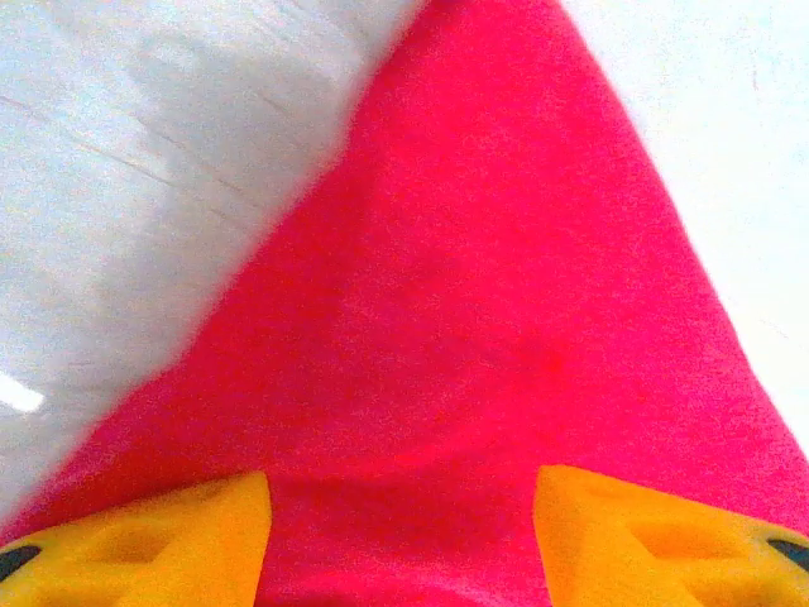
(1) Estimate how far the red cloth seen at <484, 304> sits to the left or right of the gripper tips. Reply in plain English.
Solution: 1.7 cm right to line up with the red cloth seen at <484, 304>.
(2) how far do the fingers have to go forward to get to the red cloth seen at <484, 304>
Reply in plain English.
Solution: The red cloth seen at <484, 304> is 2.4 cm ahead.
(3) Should the arm shift up or down, in the image from its camera, to be aimed at the red cloth seen at <484, 304>? Reply in plain English.
Solution: That's a move up.
